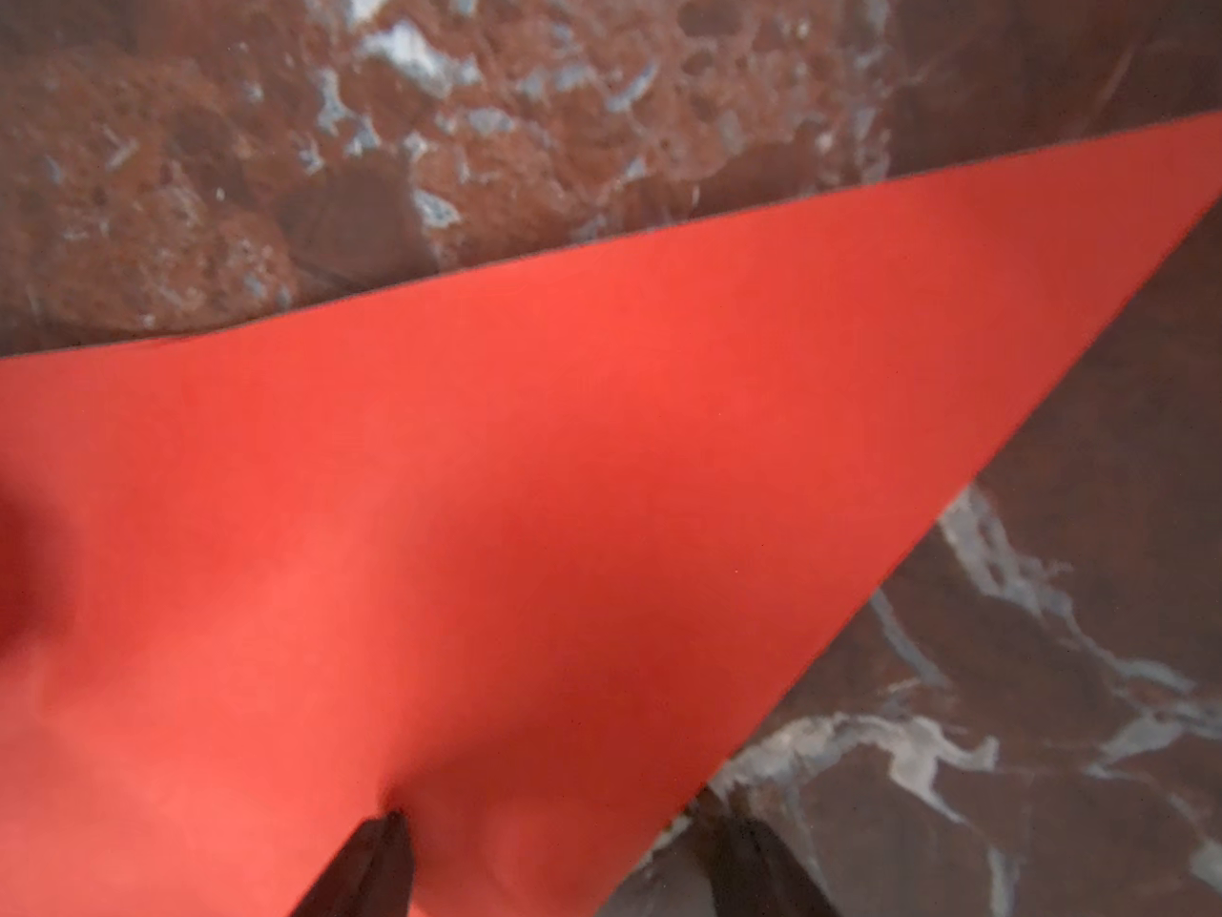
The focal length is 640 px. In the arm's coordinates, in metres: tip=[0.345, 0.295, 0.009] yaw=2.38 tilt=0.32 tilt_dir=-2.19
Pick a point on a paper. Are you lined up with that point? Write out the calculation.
Paper: pixel (441, 549)
Spot straight below the gripper: (561, 847)
Error right in the picture ≈ -0.016 m
Error up in the picture ≈ 0.043 m
Picture right, in the arm's axes = (cos(yaw), sin(yaw)) = (cos(2.38), sin(2.38)) = (-0.724, 0.690)
Picture up, in the arm's axes = (-sin(yaw), cos(yaw)) = (-0.690, -0.724)
Move = error right × picture right + error up × picture up = -0.016 × (-0.724, 0.690) + 0.043 × (-0.690, -0.724) = (-0.018, -0.042) m
New position = tip + move = (0.345, 0.295) + (-0.018, -0.042) = (0.327, 0.253) m
Length of the move = √((-0.018)² + (-0.042)²) = 0.046 m
Lined up (within 0.02 m)? 0.046 ≥ 0.02, so no
